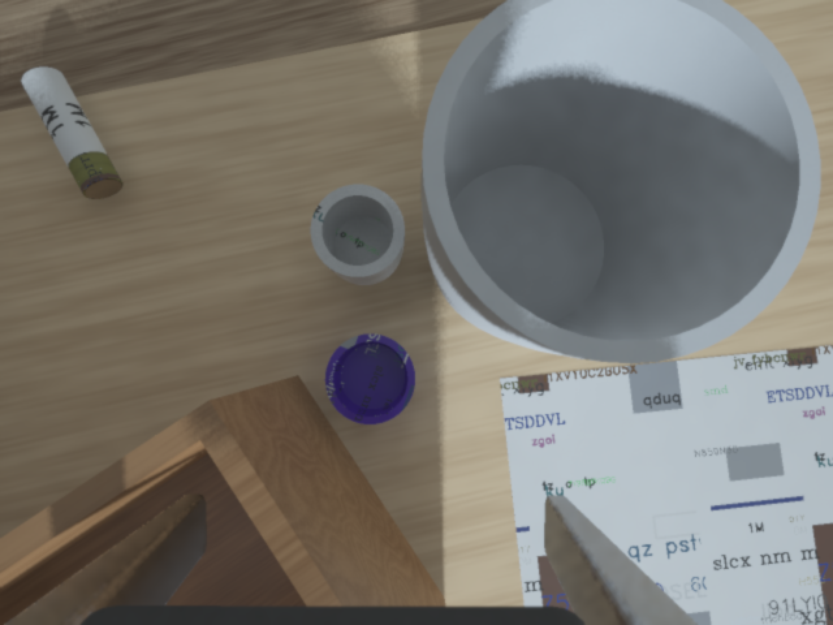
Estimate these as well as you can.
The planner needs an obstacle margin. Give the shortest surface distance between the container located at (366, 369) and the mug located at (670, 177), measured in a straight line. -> 2.3 centimeters.
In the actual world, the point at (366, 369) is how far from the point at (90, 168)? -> 12.7 centimeters.
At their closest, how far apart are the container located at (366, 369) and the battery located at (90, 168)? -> 10.7 centimeters.
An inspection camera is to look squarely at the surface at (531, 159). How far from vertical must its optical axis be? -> 82°.
